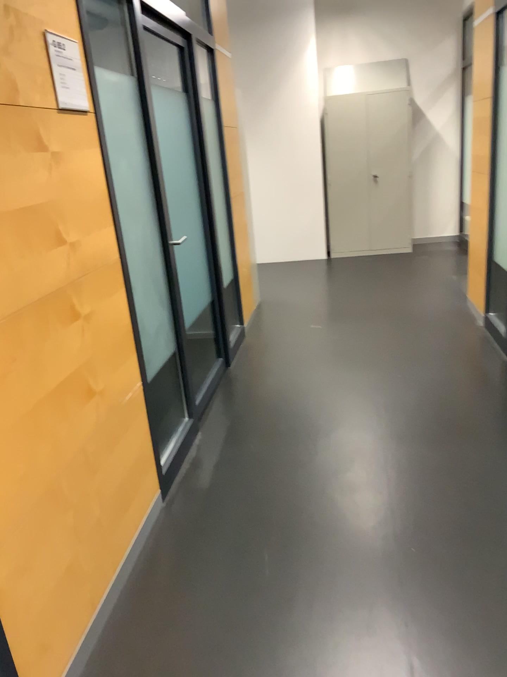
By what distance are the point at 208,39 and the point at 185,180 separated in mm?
1160

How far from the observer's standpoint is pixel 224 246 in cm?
416

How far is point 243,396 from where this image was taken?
3.39 metres

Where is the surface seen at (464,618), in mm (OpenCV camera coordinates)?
(645, 872, 1702)

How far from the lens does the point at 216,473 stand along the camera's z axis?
2.62m

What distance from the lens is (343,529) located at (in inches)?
84.8

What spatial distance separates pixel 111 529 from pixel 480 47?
11.8 feet

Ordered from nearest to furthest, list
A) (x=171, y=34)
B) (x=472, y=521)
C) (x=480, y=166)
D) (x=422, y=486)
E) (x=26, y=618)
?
(x=26, y=618) < (x=472, y=521) < (x=422, y=486) < (x=171, y=34) < (x=480, y=166)

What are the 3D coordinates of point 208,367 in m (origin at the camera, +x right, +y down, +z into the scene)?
(-0.27, 0.22, 3.44)

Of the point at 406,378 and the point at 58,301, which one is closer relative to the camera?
the point at 58,301

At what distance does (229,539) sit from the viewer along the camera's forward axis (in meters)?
2.16

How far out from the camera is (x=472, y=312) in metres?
4.41

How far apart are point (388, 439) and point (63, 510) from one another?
5.47 feet

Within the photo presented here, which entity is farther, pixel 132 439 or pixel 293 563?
pixel 132 439

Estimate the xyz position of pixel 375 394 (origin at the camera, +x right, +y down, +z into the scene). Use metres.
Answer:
(0.71, 0.36, 3.24)

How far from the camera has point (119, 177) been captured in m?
2.15

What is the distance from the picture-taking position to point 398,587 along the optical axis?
1843mm

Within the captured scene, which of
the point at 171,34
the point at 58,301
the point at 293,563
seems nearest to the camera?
the point at 58,301

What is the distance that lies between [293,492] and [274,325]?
7.62ft

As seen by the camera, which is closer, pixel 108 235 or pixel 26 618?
pixel 26 618

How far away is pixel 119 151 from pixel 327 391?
1.85 m

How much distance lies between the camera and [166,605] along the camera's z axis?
6.11ft

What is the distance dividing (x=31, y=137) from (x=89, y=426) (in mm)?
871
